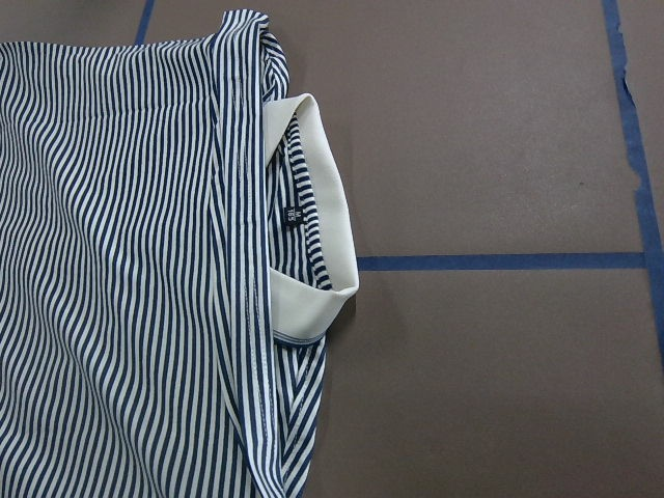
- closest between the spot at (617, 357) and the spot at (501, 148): spot at (617, 357)
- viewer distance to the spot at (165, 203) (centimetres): 37.0
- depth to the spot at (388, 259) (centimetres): 31.6
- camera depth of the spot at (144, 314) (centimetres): 33.5
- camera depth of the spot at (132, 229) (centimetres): 36.3
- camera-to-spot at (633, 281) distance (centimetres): 27.6
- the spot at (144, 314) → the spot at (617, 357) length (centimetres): 29.7
